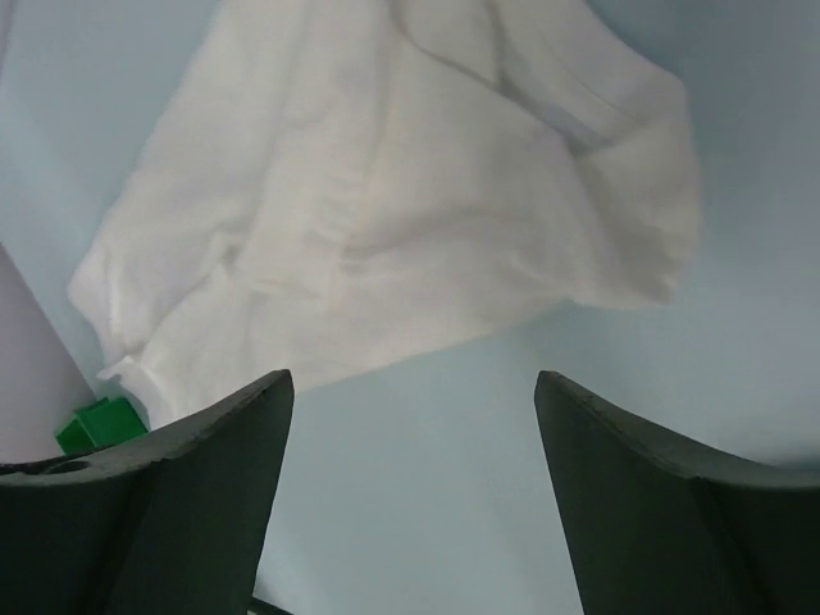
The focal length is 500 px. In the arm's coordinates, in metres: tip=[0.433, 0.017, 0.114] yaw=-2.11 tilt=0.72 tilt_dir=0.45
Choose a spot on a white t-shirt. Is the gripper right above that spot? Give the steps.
White t-shirt: at (385, 192)
Spot straight below the gripper: (552, 254)
Error right in the image ≈ -0.093 m
Error up in the image ≈ 0.013 m
Image right, in the arm's axes = (cos(yaw), sin(yaw)) = (cos(-2.11), sin(-2.11)) = (-0.513, -0.858)
Image up, in the arm's axes = (-sin(yaw), cos(yaw)) = (0.858, -0.513)
Move = error right · image right + error up · image up = -0.093 · (-0.513, -0.858) + 0.013 · (0.858, -0.513) = (0.059, 0.073) m
Goal = tip + move = (0.433, 0.017) + (0.059, 0.073) = (0.492, 0.090) m
Length of the move = √(0.059² + 0.073²) = 0.094 m
Lined up (within 0.02 m)? 0.094 ≥ 0.02, so no
